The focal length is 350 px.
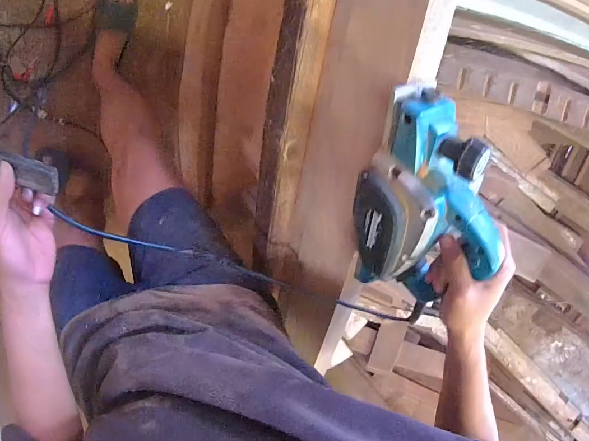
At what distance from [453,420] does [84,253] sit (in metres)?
0.657

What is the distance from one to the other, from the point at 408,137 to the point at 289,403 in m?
0.258

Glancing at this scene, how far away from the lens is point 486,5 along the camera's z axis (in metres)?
0.738

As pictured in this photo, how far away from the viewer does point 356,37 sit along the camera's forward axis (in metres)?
0.330

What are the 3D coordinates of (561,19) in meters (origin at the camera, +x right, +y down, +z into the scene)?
(0.769, -0.575, 0.647)

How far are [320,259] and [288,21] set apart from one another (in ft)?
1.044

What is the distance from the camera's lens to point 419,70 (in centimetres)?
30.1

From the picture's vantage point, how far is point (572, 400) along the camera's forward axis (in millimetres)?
1325

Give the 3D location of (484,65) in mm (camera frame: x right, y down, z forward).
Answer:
(528, -429, 787)

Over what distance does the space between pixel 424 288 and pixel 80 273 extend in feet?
1.792

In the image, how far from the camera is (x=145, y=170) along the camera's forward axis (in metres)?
0.492

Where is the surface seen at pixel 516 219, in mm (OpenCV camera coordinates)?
(858, 12, 1149)

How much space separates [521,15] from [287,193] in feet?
2.879

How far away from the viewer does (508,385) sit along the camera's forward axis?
1.546 m

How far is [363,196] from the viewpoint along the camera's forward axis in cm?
33.7

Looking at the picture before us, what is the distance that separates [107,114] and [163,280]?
0.379 m

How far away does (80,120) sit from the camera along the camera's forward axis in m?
0.801

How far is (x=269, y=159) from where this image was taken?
0.471 metres
